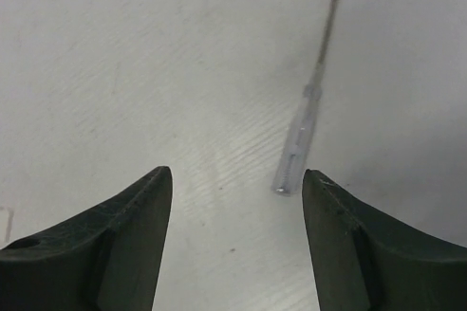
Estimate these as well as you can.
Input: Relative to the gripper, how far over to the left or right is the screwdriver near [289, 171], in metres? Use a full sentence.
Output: Centering the tool tip on the screwdriver near [289, 171] calls for a sideways translation of 0.033m to the right.
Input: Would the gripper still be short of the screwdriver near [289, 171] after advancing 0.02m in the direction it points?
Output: Yes
